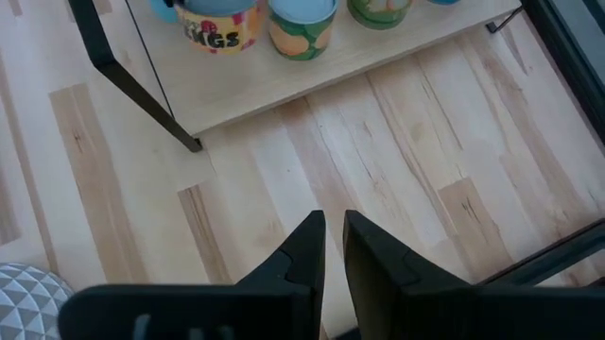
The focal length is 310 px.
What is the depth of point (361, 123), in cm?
35.0
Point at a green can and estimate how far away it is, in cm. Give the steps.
Position in the image: (379, 14)
Edge pixels: (353, 15), (405, 15)
Apparent size = 405 − 353 = 52 px
Real size ≈ 5.3 cm
Distance from the camera = focal length × real size / apparent size = 310 × 5.3 / 52 = 31.6 cm
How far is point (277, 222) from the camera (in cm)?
32.1
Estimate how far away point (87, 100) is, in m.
0.327
